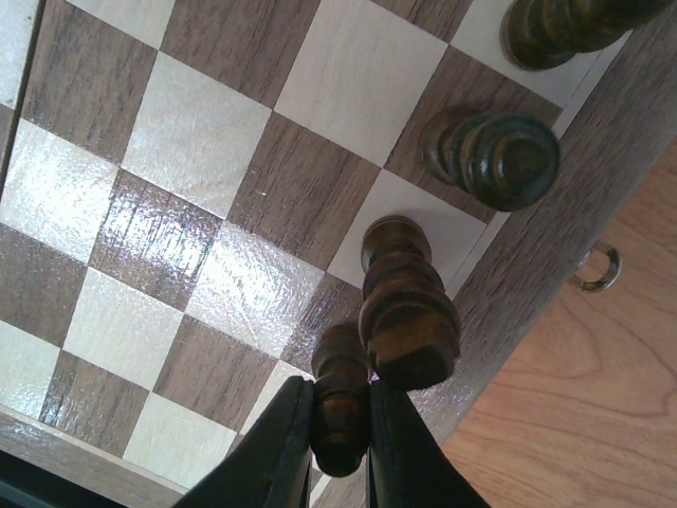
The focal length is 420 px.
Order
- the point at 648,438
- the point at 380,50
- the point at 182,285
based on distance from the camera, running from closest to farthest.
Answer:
the point at 380,50, the point at 182,285, the point at 648,438

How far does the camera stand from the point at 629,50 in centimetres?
8.8

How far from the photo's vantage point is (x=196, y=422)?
0.424 ft

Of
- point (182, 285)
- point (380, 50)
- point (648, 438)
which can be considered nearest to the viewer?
point (380, 50)

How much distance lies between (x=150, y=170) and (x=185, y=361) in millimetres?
56

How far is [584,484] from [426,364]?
145 millimetres

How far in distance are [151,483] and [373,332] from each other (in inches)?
4.80

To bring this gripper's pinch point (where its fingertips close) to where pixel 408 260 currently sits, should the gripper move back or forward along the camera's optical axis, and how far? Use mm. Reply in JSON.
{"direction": "back", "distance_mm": 21}

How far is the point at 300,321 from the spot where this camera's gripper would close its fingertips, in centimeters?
2.7

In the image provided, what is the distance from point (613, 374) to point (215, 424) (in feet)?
0.43

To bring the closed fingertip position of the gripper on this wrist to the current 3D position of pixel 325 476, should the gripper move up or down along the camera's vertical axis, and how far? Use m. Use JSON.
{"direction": "down", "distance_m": 0.038}

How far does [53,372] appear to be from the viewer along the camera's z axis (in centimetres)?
12.8

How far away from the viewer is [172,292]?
0.12m

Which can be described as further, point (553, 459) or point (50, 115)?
point (553, 459)

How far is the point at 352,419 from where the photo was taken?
82 mm

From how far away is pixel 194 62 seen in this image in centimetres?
9.7

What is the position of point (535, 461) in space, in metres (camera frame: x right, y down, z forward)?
(0.073, 0.077, 0.152)

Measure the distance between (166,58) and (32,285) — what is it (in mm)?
76

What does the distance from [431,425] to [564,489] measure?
2.98 inches

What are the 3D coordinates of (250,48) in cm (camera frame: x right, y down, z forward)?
(-2.0, -4.7, 9.5)

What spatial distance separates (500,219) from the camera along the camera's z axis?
0.10 metres

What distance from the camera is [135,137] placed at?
10.3 cm

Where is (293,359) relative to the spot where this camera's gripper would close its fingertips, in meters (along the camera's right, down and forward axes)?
(-0.014, -0.003, 0.024)

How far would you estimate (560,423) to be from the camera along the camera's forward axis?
0.15 metres

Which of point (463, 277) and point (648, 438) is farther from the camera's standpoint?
point (648, 438)

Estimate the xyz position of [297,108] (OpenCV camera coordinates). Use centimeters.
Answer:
(-1.0, -3.4, 9.8)
